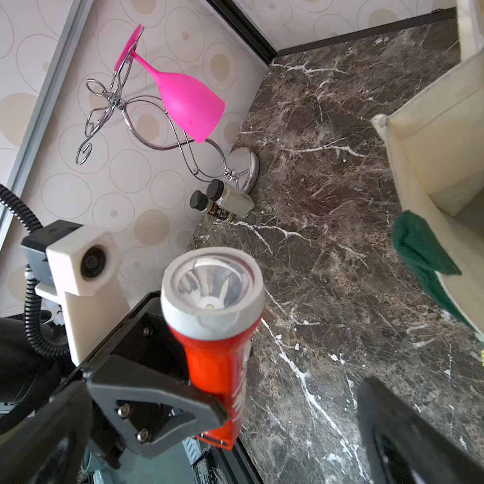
- How would you describe where the red flashlight located at (213, 289) is, relative to the fingers, on all three gripper axes?
- 0 inches left; 0 inches up; 2 inches forward
